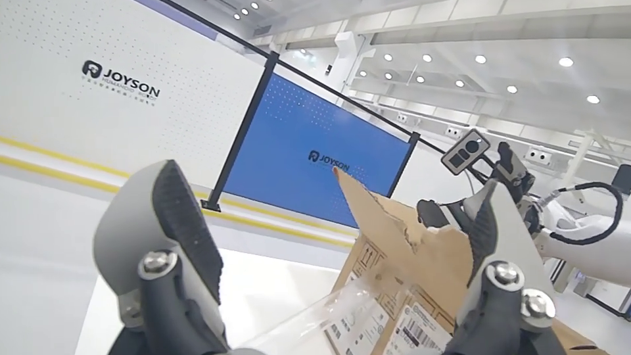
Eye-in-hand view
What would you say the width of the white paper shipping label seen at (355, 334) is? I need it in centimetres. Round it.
5 centimetres
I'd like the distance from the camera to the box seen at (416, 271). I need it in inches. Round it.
13 inches
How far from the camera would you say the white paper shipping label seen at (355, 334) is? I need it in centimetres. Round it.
41 centimetres
